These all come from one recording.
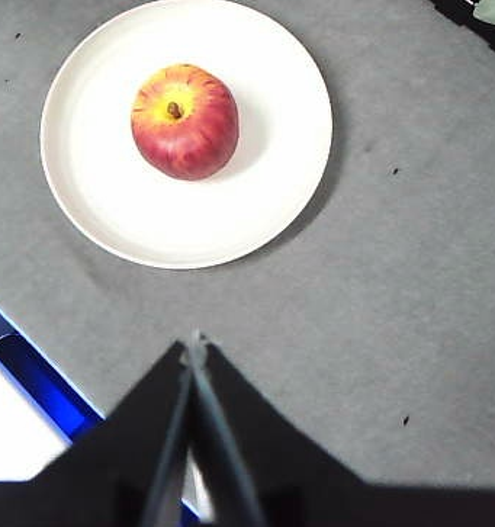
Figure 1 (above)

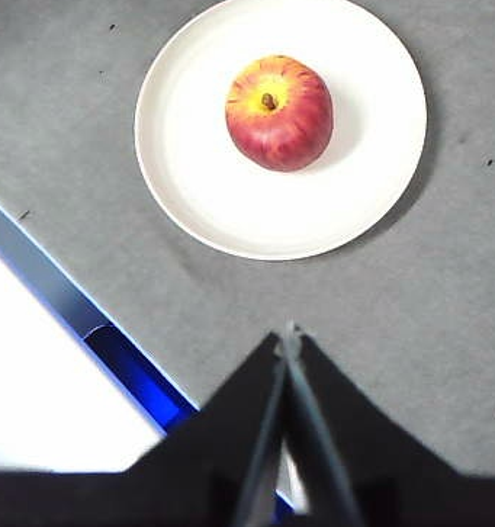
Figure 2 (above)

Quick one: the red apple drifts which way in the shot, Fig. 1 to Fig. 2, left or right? right
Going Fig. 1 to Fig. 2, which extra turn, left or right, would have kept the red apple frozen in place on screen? right
